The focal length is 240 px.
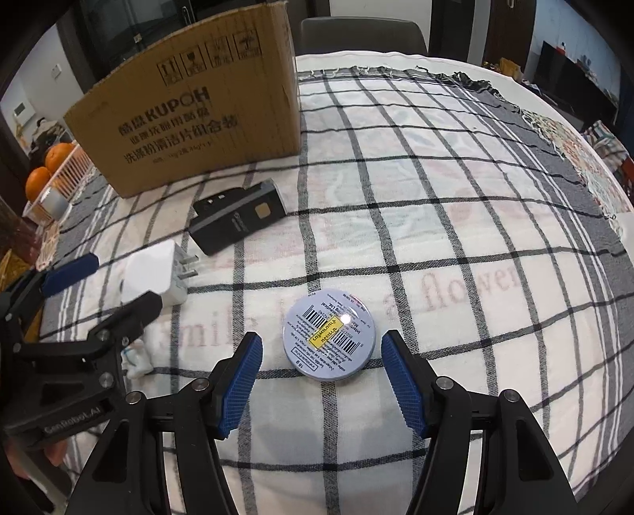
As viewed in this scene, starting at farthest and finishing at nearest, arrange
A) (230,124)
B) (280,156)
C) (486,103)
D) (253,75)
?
(486,103) > (280,156) > (230,124) > (253,75)

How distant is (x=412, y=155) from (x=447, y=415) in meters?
0.220

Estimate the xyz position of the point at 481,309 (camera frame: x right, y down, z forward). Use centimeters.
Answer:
(10.7, 2.4, 13.7)

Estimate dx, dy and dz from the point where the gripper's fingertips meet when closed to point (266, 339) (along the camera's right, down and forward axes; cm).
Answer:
(-3.4, 0.4, 1.3)

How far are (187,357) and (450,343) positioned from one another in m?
0.169

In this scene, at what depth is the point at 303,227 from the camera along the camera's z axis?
176 millimetres

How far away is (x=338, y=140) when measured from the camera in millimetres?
221

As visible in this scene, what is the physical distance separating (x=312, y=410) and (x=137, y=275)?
0.155 m

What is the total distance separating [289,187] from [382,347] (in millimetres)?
147

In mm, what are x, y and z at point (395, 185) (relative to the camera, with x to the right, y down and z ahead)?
(62, -73, 188)

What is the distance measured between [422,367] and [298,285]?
0.094 m

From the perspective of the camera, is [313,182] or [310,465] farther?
[313,182]

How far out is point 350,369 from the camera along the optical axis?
11.4 cm

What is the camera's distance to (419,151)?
8.20 inches

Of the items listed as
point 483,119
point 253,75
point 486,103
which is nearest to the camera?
point 253,75

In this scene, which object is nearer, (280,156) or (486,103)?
(280,156)

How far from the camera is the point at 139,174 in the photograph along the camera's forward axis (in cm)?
19.5

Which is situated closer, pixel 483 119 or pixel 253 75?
pixel 253 75

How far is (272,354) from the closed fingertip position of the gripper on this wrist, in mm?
33

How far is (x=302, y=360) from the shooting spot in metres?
0.118

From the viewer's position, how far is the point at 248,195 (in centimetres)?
15.8

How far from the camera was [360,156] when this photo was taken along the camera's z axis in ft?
0.680

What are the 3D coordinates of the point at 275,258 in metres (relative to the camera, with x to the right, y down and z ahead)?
(-0.031, -0.010, 0.166)

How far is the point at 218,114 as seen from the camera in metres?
0.159

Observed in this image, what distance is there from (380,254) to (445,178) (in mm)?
109

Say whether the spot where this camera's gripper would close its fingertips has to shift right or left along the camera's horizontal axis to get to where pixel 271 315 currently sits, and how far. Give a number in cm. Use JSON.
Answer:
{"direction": "left", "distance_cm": 3.2}

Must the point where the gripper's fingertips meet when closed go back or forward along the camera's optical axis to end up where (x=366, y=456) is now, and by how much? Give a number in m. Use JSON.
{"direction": "back", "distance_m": 0.023}
